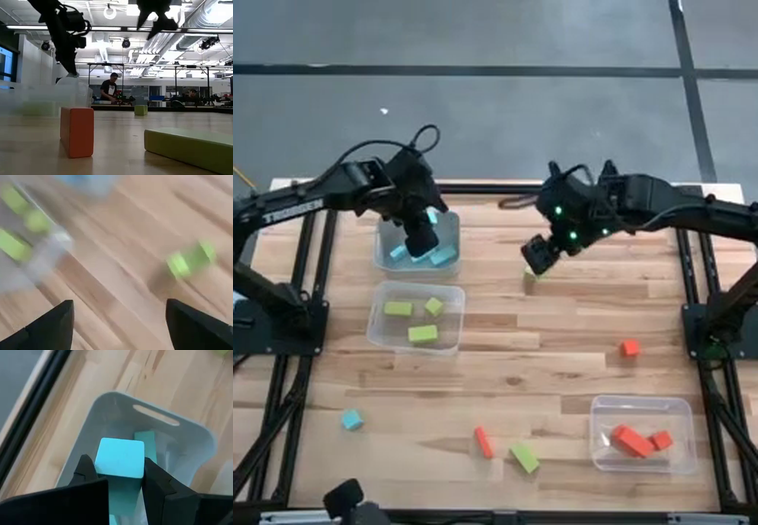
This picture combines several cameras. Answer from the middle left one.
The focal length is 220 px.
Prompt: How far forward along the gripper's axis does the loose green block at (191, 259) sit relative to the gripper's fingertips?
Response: 8.0 in

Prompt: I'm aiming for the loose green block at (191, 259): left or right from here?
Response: right

